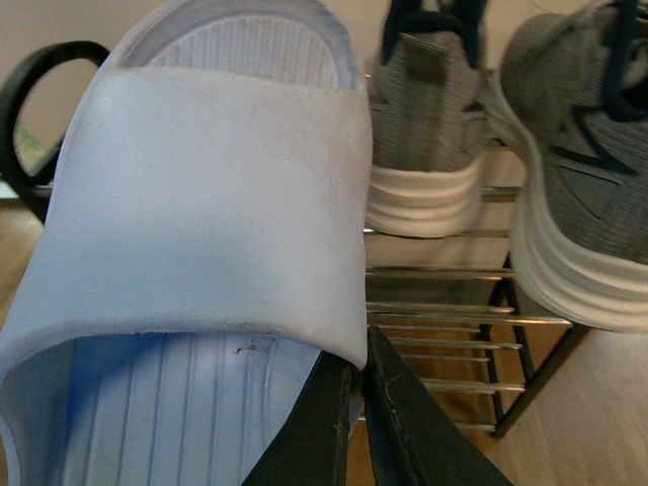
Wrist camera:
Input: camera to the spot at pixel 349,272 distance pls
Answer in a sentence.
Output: From the viewpoint of this photo, the spot at pixel 349,272 is 8.7 cm away.
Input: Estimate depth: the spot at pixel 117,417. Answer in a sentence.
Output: The camera sees the spot at pixel 117,417 at a depth of 10.7 cm.
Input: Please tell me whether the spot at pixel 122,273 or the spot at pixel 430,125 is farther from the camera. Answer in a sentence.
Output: Of the spot at pixel 122,273 and the spot at pixel 430,125, the camera is farther from the spot at pixel 430,125.
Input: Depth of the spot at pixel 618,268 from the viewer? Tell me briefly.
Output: The spot at pixel 618,268 sits 17.5 cm from the camera.
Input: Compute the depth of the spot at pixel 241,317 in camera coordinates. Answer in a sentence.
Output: From the look of it, the spot at pixel 241,317 is 7.1 cm from the camera.
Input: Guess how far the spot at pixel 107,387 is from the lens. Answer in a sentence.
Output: The picture puts the spot at pixel 107,387 at a depth of 10.9 cm.
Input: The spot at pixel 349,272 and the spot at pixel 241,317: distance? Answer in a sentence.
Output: The segment joining the spot at pixel 349,272 and the spot at pixel 241,317 has a length of 2.7 cm.
